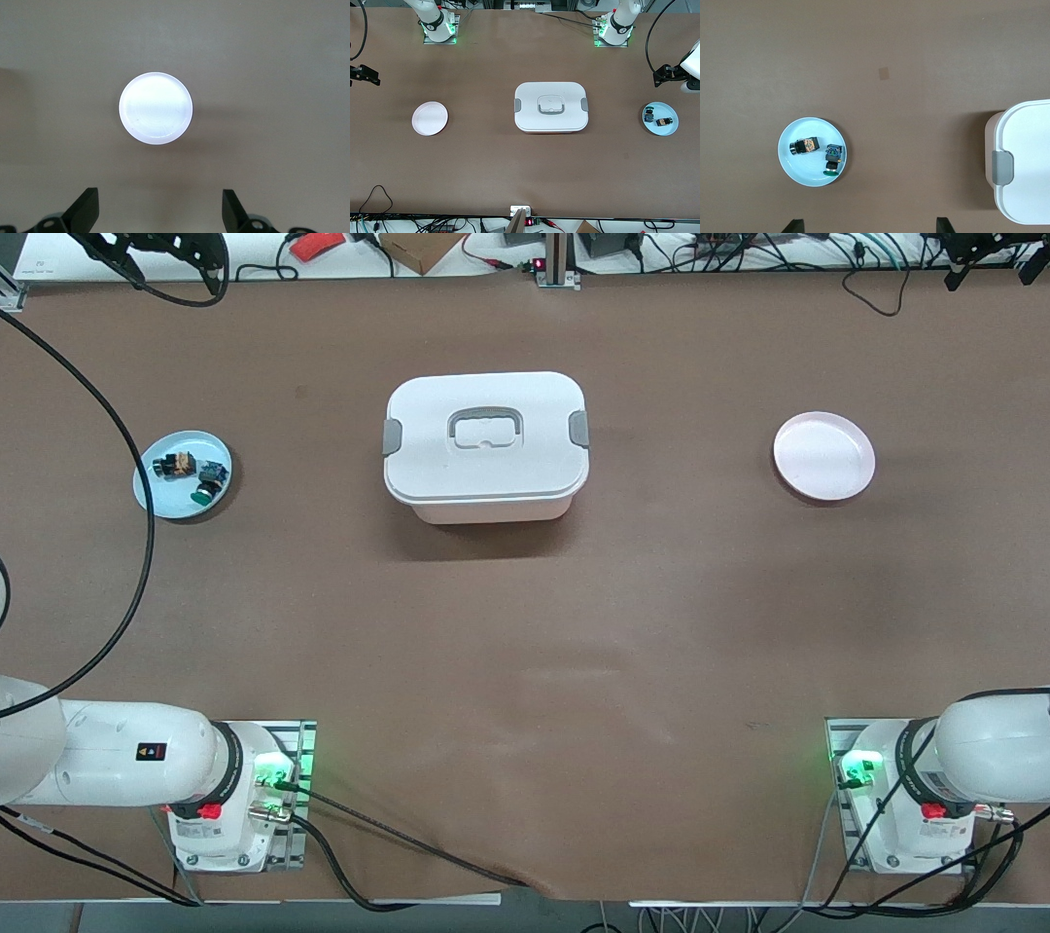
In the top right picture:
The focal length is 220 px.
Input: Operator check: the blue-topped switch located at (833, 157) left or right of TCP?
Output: Left.
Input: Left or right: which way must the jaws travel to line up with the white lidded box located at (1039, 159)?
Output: Right.
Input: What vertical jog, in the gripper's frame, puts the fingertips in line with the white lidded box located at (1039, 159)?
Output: Up by 0.2 cm.
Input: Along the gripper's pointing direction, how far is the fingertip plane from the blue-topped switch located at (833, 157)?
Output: 40.0 cm.
